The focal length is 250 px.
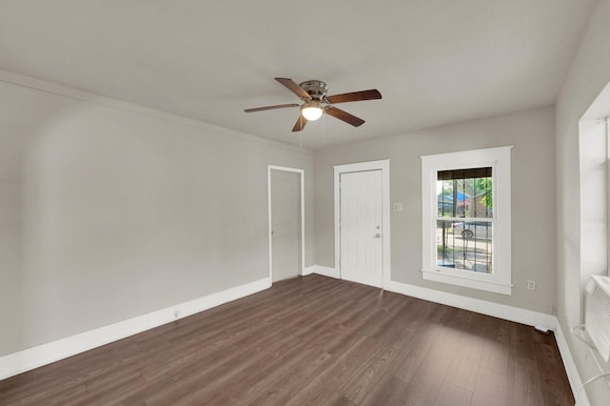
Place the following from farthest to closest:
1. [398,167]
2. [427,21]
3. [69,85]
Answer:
[398,167] > [69,85] > [427,21]

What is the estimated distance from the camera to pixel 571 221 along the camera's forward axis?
2.14 m

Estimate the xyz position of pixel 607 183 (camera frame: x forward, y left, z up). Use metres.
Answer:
(1.77, -2.03, 0.13)

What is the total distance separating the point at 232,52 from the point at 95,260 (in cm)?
237

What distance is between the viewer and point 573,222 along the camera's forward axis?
6.76 feet

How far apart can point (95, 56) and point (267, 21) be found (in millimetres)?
1366

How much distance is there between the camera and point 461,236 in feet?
11.7

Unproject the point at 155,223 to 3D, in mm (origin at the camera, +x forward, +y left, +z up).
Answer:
(2899, 1752, -242)

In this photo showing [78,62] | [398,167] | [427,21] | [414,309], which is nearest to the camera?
[427,21]

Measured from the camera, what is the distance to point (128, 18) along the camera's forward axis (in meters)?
1.48

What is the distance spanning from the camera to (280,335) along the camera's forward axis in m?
2.73

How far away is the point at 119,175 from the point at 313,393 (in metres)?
2.77

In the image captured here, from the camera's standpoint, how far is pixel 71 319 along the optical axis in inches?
90.7

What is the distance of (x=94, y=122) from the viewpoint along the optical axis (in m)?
2.47

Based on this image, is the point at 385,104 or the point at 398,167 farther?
the point at 398,167

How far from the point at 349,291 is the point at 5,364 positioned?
12.4 feet

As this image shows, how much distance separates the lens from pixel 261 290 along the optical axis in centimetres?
407

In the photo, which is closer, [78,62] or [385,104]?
[78,62]

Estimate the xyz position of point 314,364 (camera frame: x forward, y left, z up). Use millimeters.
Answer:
(2235, -78, -1435)

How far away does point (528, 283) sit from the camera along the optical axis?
3041 millimetres

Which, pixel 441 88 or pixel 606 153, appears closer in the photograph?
pixel 606 153

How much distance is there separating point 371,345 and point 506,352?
124cm

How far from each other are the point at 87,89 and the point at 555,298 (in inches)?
208
